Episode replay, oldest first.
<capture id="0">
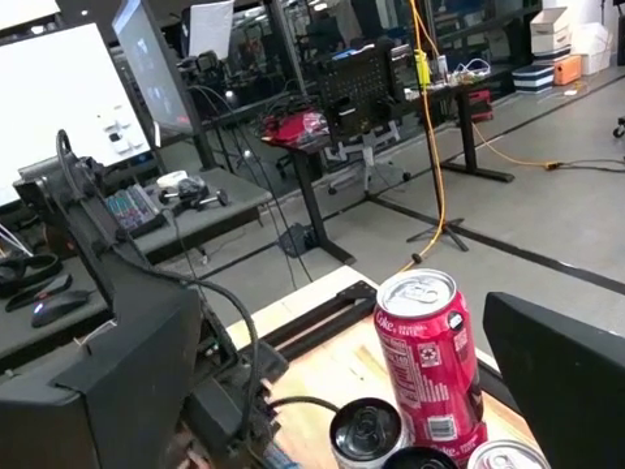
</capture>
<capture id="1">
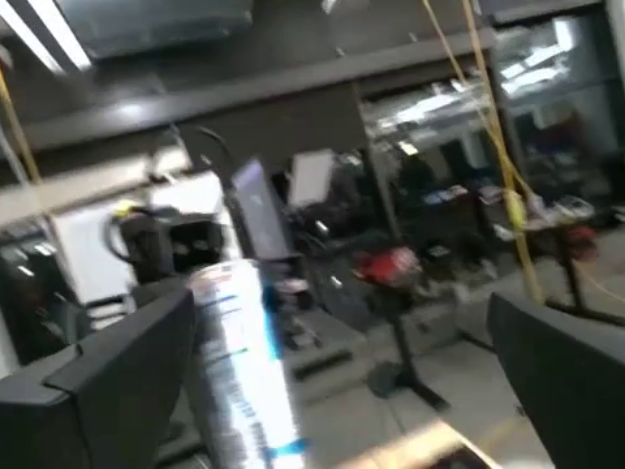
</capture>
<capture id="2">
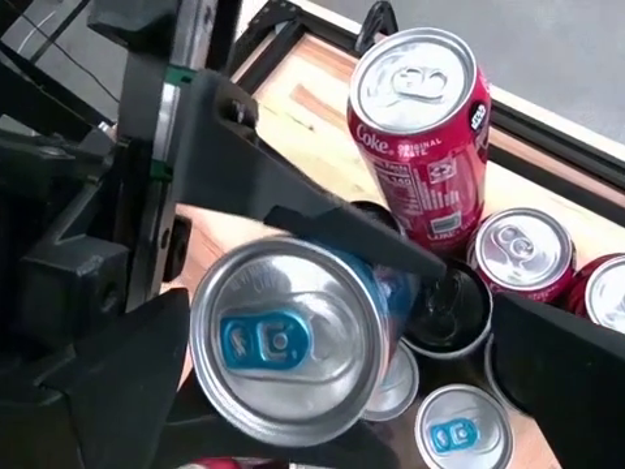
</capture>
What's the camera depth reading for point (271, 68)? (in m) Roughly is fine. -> 0.6
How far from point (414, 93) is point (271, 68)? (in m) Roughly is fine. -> 0.4
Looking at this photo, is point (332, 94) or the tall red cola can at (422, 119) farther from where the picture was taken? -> point (332, 94)
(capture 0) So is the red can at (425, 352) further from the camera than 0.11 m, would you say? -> yes
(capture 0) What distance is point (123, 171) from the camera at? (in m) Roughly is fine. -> 3.0
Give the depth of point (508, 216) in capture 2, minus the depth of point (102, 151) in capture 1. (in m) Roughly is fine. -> -3.0
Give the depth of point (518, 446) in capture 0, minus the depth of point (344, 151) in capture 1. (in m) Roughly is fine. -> -3.4
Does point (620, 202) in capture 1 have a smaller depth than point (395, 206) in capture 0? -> no
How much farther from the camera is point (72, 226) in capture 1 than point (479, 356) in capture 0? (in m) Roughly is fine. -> 2.4
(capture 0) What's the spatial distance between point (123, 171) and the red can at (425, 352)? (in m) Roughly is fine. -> 3.2
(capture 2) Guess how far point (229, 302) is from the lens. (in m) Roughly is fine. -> 0.1
